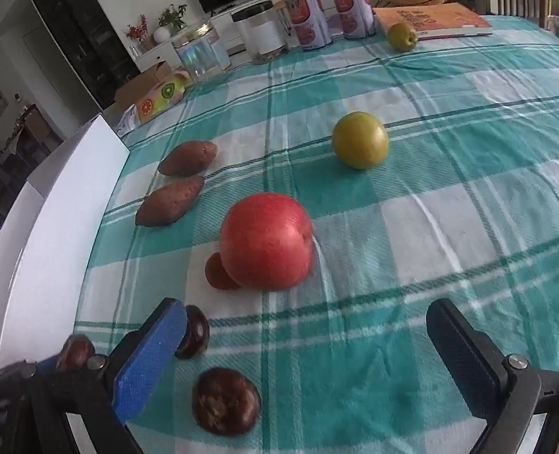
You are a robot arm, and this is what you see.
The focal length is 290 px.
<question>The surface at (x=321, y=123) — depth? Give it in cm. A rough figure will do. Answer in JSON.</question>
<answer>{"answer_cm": 31}</answer>
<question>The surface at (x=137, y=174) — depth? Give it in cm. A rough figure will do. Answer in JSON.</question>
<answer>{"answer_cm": 41}</answer>
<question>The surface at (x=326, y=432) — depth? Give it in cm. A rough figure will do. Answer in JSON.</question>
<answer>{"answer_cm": 14}</answer>
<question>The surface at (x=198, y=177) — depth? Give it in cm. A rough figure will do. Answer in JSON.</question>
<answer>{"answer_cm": 30}</answer>
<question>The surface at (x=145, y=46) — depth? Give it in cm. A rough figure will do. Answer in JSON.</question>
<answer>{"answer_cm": 239}</answer>
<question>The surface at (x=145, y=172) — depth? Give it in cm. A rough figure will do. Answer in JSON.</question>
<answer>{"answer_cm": 40}</answer>
